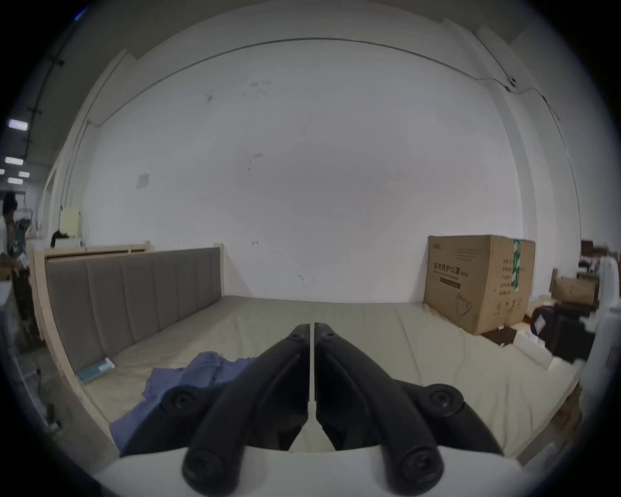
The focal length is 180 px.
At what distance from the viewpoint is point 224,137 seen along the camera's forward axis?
1239 mm

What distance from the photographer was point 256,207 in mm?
1243

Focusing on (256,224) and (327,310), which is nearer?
(327,310)

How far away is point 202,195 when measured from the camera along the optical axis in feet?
4.16

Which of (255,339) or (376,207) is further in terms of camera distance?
(376,207)

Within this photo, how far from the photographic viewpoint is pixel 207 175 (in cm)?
125.9

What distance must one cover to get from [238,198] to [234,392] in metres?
1.37

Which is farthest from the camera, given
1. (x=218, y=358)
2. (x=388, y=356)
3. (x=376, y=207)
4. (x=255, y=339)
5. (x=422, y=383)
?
(x=376, y=207)

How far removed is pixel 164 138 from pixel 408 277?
2608 millimetres

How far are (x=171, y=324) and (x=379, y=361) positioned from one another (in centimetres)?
92.7

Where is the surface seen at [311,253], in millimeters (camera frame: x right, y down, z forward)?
(7, 26, 1229)

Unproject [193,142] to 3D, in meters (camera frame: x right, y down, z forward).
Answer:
(-1.064, -0.970, 1.260)

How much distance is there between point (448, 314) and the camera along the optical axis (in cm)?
85.5

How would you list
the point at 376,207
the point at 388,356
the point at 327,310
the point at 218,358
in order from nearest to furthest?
the point at 218,358, the point at 388,356, the point at 327,310, the point at 376,207

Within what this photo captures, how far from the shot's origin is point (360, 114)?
1155 mm

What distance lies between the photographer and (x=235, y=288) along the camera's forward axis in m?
1.27

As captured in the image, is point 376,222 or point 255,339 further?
point 376,222

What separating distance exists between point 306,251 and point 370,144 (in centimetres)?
91.4

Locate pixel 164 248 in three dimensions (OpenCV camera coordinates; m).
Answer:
(-1.310, -0.006, 1.307)

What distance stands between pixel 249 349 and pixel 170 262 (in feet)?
1.80

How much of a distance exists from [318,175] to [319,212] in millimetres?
261

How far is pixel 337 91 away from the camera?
1157 millimetres

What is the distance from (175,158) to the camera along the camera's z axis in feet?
4.18
